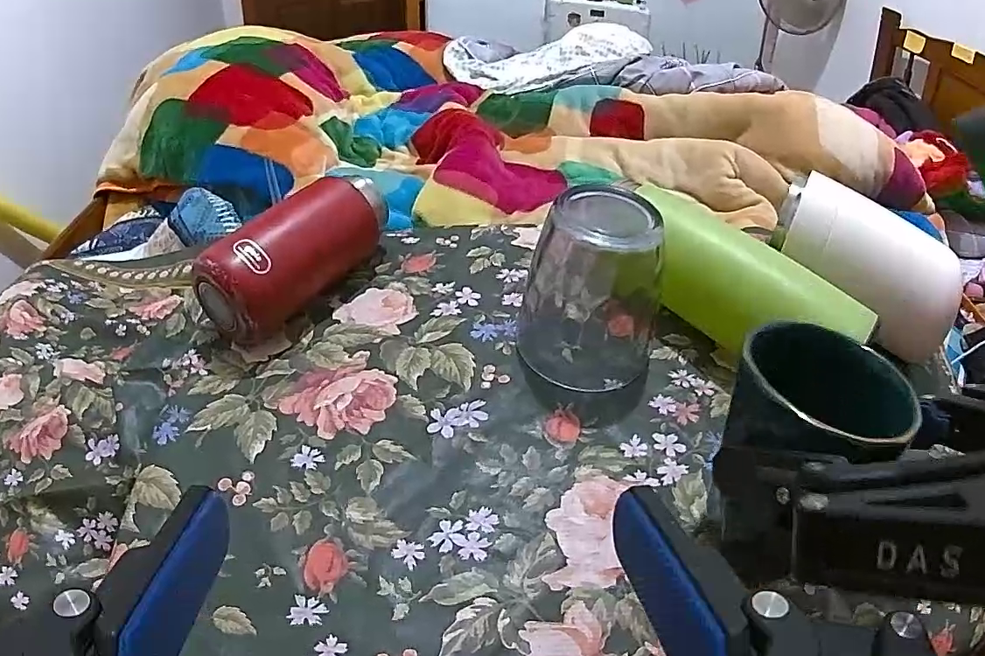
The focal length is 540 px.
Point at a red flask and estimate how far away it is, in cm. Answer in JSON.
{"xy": [289, 271], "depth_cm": 28.1}
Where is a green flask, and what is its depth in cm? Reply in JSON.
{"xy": [753, 289], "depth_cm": 23.3}
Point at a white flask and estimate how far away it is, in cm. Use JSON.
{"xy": [867, 262], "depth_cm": 23.5}
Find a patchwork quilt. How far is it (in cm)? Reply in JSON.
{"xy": [377, 109], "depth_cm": 82.2}
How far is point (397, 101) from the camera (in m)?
0.824
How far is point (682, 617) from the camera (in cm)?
7.4
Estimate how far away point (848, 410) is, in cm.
15.9
